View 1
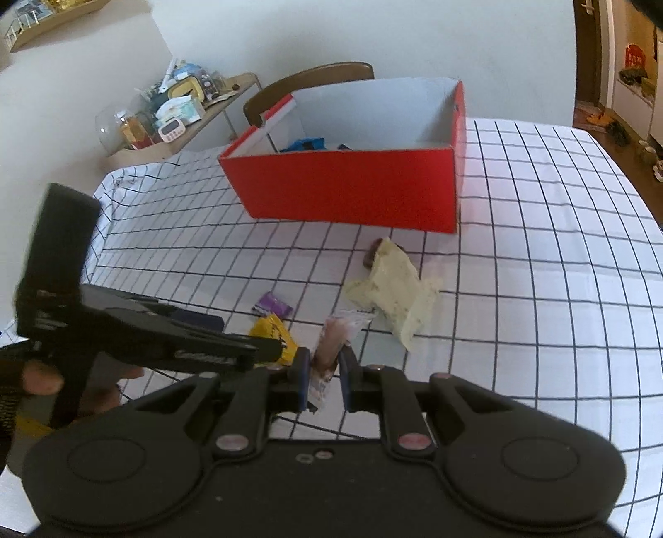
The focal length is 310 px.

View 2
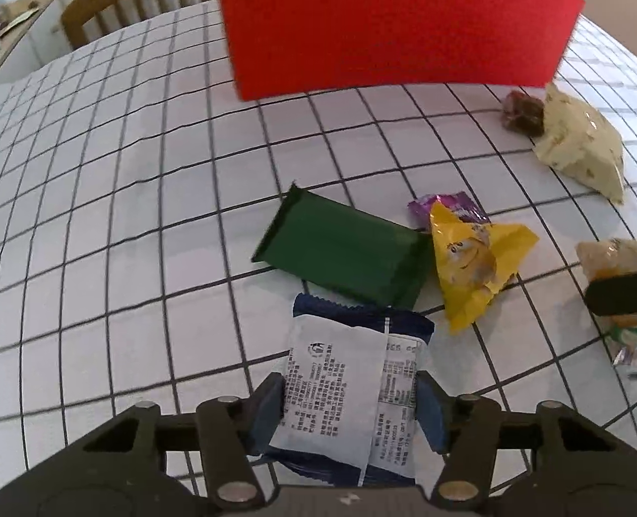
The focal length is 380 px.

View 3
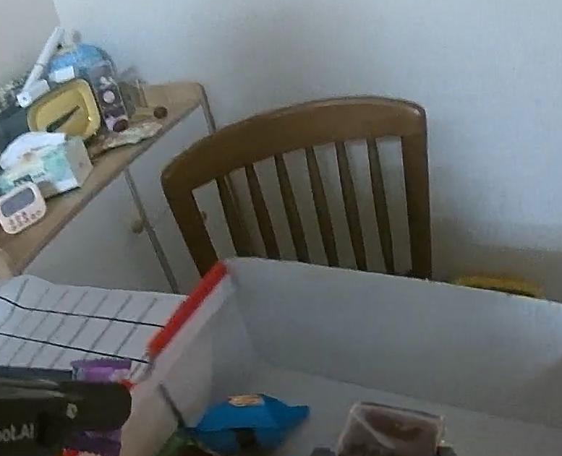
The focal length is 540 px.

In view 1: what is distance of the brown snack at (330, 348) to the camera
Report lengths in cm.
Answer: Around 13.9 centimetres.
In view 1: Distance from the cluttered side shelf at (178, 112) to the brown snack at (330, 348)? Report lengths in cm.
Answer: They're about 98.5 centimetres apart.
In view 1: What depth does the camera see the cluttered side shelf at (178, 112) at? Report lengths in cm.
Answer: 79.1 centimetres, roughly.
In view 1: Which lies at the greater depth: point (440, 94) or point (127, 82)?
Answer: Probably point (127, 82).
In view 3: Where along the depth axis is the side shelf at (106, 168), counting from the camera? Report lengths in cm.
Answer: 91.4 centimetres from the camera.
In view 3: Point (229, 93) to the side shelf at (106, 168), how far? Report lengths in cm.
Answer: approx 34.4 centimetres
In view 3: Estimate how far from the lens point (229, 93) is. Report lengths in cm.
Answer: Around 113.8 centimetres.
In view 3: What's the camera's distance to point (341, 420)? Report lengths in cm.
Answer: About 37.4 centimetres.
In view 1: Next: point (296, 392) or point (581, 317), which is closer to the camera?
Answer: Closer: point (296, 392)
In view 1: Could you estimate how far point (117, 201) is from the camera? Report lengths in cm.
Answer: It's 64.3 centimetres away.
